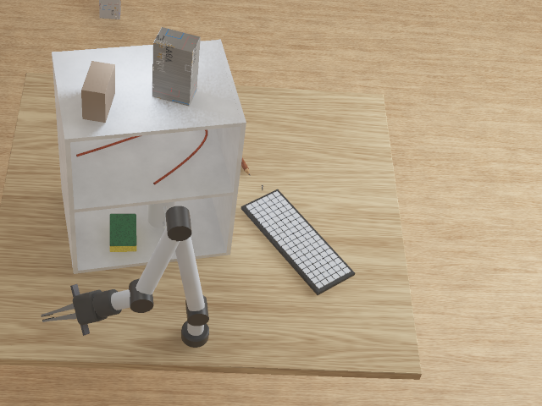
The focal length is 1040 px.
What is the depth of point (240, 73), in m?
4.289
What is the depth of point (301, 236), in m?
2.892
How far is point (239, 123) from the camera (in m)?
2.457
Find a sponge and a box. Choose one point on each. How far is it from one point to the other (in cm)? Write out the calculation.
Sponge: pixel (123, 233), depth ≈ 279.6 cm
Box: pixel (98, 91), depth ≈ 234.2 cm
Difference across the image ≈ 33.3 cm
Depth difference = 279.6 - 234.2 = 45.4 cm
Total distance = √(difference across the image² + depth difference²) = √(33.3² + 45.4²) = 56.3 cm
